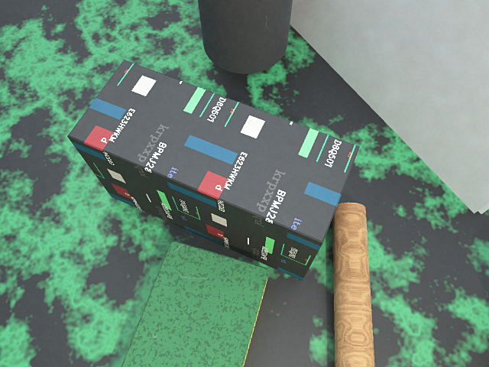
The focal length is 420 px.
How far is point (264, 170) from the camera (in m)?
0.239
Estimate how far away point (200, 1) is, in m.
0.341
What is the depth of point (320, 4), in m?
0.355
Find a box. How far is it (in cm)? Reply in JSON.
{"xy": [215, 166], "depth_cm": 24.0}
